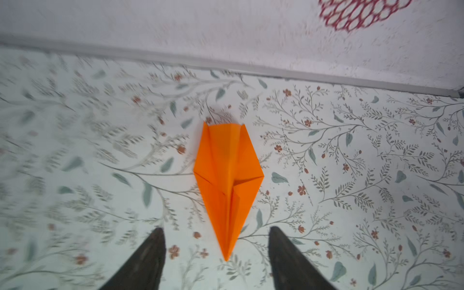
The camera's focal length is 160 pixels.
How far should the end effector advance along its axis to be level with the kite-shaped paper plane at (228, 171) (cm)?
14.5
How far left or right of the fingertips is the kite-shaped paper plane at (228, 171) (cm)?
1.7 right
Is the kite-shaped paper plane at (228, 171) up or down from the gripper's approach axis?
down
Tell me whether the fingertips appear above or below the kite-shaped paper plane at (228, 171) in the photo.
below
